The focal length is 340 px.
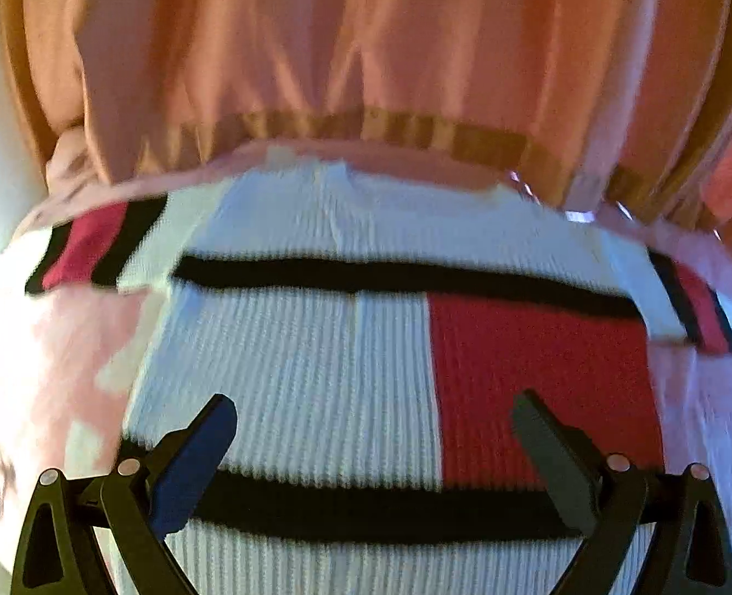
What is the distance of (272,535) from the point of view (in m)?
0.163

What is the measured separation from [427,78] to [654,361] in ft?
1.368

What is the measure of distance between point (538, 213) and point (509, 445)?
0.299m

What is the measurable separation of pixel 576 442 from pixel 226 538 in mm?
200

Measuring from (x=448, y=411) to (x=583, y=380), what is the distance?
0.420 feet

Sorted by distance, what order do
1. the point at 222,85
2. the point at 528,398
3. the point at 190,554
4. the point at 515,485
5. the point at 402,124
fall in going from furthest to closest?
the point at 402,124, the point at 222,85, the point at 515,485, the point at 190,554, the point at 528,398

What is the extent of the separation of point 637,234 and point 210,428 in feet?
1.911

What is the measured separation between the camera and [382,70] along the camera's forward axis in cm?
34.4

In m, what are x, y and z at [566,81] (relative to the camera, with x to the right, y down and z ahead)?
(0.240, -0.260, 0.292)

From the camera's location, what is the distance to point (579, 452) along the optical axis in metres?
0.068

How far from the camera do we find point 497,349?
10.20 inches

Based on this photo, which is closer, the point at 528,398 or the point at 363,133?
the point at 528,398

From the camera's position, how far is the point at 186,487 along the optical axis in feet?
0.234

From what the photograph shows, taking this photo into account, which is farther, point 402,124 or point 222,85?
point 402,124

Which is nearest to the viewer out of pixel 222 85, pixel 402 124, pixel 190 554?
pixel 190 554

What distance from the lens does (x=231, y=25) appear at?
259mm

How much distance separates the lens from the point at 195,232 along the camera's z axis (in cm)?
32.3

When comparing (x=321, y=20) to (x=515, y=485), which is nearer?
(x=515, y=485)

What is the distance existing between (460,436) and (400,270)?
15.8 centimetres

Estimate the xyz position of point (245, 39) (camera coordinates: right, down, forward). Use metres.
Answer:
(-0.135, -0.288, 0.278)

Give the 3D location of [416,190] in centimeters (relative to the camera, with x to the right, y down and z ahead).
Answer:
(6.2, -13.1, 39.8)

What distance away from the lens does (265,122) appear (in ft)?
1.317

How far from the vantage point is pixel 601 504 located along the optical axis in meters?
0.054
